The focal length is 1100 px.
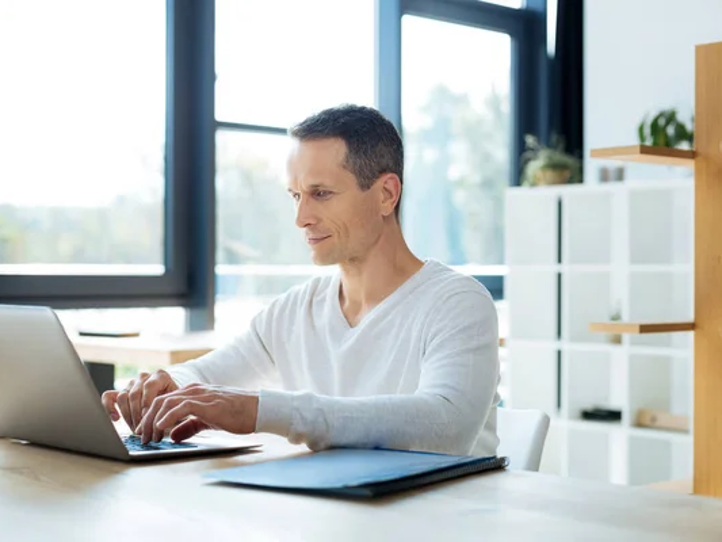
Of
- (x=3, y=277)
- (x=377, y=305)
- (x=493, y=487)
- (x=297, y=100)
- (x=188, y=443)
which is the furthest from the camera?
(x=297, y=100)

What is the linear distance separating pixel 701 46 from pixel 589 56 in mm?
2487

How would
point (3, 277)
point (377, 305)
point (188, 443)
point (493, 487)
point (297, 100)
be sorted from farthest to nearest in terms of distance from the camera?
point (297, 100) → point (3, 277) → point (377, 305) → point (188, 443) → point (493, 487)

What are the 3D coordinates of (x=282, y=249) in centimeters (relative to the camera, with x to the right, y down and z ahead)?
(-33, -9, 457)

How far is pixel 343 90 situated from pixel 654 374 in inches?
70.1

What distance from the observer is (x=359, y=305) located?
196 centimetres

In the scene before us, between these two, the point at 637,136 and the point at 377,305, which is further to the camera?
the point at 637,136

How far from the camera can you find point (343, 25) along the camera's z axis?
475 cm

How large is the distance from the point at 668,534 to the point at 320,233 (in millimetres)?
1030

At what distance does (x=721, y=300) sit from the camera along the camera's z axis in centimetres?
273

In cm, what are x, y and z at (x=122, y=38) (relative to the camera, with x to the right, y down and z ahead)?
(-89, -87, 411)

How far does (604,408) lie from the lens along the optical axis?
4717 mm

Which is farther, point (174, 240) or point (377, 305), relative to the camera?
point (174, 240)

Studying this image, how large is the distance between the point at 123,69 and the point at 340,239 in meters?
2.44

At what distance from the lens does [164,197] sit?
4.31 m

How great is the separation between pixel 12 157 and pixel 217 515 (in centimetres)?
298

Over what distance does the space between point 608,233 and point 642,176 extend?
0.37m

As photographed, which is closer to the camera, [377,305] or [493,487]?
[493,487]

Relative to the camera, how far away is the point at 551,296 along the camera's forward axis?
15.7 ft

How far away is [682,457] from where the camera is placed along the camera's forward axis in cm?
442

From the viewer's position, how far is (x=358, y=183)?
1.95m

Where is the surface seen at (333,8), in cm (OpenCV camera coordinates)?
(-12, -112, 470)

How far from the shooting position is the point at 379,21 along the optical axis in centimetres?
488
